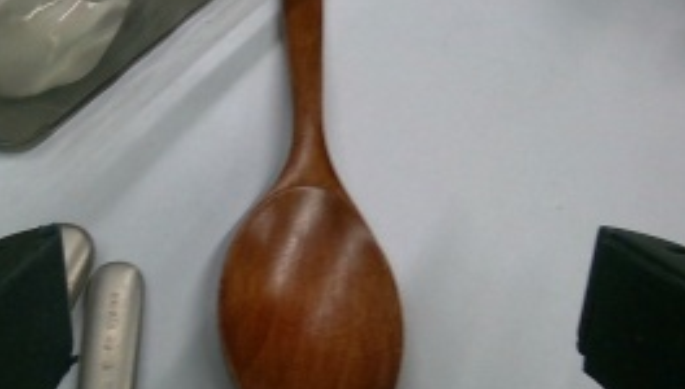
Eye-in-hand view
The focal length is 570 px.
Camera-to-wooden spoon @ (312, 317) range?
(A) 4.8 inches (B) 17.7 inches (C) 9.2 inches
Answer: A
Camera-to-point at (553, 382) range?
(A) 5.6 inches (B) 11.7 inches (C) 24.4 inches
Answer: A
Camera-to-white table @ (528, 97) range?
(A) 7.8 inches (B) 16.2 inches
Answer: A
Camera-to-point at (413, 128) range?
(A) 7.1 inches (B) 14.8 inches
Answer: A
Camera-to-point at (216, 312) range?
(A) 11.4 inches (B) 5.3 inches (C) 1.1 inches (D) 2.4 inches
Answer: B
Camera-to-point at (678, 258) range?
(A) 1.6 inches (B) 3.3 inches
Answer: B
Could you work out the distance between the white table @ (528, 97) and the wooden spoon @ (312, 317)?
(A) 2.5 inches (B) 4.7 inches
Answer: B
